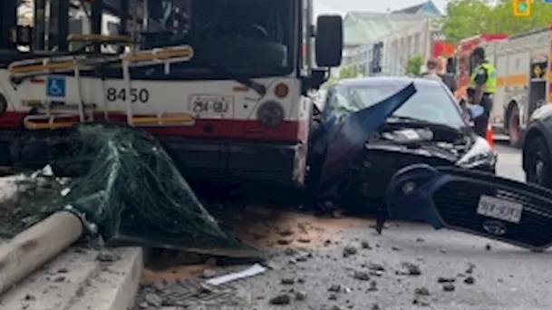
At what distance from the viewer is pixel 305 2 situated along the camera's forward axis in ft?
26.4

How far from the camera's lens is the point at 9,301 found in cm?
530

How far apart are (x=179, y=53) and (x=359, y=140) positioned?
245 centimetres

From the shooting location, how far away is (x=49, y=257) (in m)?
6.22

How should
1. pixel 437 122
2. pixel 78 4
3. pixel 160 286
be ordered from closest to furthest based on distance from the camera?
pixel 160 286 → pixel 78 4 → pixel 437 122

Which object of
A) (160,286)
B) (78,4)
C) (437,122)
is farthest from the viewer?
(437,122)

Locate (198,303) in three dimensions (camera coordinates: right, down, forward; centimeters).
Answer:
(-49, 93, 636)

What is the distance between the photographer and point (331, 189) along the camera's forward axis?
33.0 ft

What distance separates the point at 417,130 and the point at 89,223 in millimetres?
4602

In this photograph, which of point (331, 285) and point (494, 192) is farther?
point (494, 192)

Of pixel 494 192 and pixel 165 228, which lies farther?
pixel 494 192

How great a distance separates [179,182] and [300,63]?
1.31 m

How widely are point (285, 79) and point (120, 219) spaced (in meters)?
1.66

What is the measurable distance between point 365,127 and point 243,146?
6.88ft

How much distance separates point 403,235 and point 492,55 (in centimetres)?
2064

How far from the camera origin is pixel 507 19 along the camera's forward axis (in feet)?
206

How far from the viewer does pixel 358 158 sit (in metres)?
9.81

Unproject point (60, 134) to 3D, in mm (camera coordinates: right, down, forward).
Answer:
(-1676, -159, 7809)

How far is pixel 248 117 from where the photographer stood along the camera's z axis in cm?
777

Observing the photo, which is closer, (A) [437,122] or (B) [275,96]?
(B) [275,96]

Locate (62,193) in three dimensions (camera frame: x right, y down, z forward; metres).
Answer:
(-1.61, 0.29, 7.54)

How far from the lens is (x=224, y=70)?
7.79 meters

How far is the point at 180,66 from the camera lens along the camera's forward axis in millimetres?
7857
